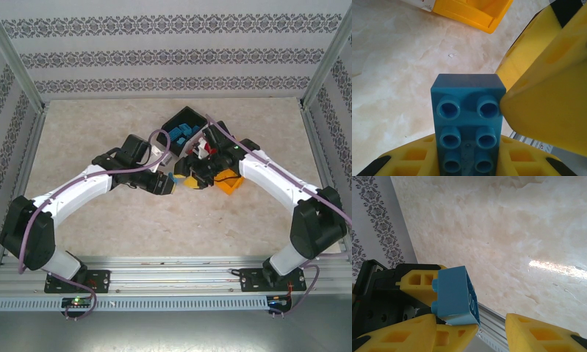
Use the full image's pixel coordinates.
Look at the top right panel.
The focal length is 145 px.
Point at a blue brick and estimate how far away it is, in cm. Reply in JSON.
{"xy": [467, 121], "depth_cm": 6.5}
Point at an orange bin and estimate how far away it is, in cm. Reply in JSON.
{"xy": [473, 14], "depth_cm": 24.0}
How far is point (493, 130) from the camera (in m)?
0.066
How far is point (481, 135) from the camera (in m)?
0.063
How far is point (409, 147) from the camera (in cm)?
7.1
